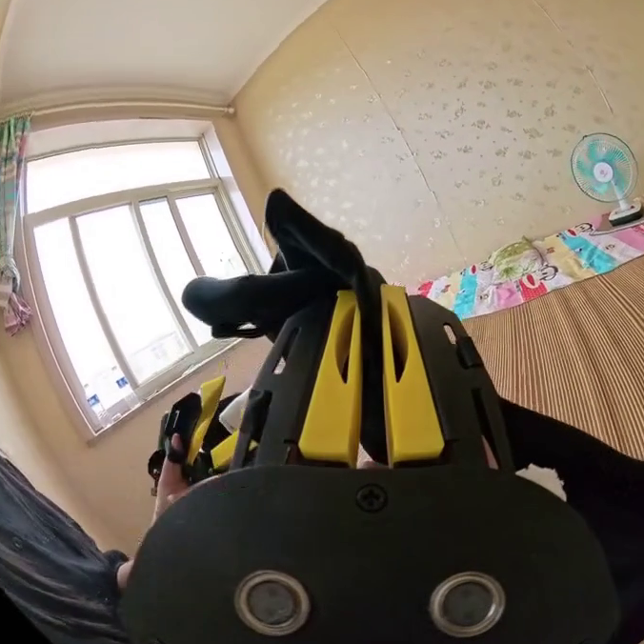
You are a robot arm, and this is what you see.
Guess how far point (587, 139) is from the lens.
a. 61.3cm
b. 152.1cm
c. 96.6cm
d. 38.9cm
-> a. 61.3cm
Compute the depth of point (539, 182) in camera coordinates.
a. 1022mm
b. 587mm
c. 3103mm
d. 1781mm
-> a. 1022mm
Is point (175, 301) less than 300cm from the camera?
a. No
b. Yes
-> b. Yes
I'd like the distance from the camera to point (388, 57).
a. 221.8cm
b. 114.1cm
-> b. 114.1cm
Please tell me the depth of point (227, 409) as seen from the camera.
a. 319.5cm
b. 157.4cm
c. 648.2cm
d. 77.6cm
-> d. 77.6cm
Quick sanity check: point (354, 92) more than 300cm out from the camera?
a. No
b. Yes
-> a. No
